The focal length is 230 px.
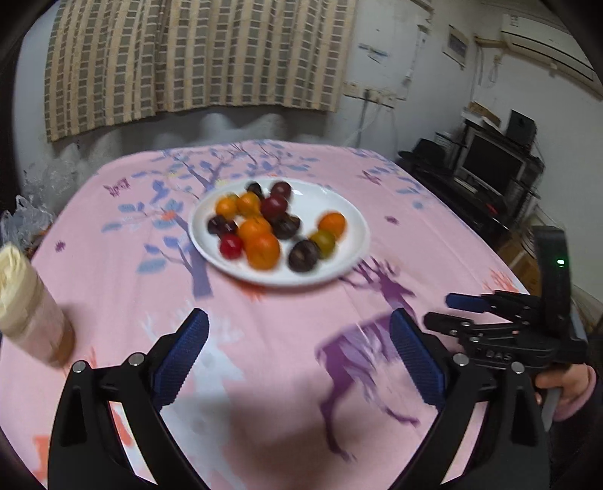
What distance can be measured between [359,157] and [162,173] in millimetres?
549

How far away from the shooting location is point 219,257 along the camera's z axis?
0.269m

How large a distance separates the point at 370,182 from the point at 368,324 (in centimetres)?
40.0

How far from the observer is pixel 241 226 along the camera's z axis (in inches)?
11.11

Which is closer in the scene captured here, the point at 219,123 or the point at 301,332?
the point at 301,332

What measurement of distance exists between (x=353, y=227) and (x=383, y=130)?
3.575ft

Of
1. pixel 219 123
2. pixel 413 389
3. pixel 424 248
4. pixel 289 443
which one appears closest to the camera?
pixel 289 443

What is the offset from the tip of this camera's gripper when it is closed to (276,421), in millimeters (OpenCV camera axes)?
(-18, 109, 22)

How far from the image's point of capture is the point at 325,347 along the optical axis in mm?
213

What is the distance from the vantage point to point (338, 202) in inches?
15.09

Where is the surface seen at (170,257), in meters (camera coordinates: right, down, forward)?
(-0.167, 0.012, 0.270)

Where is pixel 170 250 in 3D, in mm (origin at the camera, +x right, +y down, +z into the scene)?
(-171, 4, 279)

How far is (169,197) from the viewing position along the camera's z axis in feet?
1.190

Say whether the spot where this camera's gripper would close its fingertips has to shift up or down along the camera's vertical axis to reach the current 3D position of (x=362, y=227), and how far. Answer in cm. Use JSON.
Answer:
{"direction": "up", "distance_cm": 6.5}

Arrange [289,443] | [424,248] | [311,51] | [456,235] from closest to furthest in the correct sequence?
[289,443] < [424,248] < [456,235] < [311,51]

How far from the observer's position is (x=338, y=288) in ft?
0.891

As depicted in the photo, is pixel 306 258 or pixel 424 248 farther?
pixel 424 248

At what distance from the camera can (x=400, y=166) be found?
1.269 metres

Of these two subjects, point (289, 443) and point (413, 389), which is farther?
point (413, 389)

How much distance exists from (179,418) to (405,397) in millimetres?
208

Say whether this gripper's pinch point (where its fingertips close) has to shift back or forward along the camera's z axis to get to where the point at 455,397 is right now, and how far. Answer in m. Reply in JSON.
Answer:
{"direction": "back", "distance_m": 0.083}

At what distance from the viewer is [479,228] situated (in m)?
0.800

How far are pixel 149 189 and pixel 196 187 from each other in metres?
0.100

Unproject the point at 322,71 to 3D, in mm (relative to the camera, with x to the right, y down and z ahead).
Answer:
(100, -743, 768)

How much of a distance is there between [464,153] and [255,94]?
133.4 centimetres

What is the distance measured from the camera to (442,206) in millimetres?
478

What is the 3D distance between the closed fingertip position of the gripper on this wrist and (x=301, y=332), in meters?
0.104
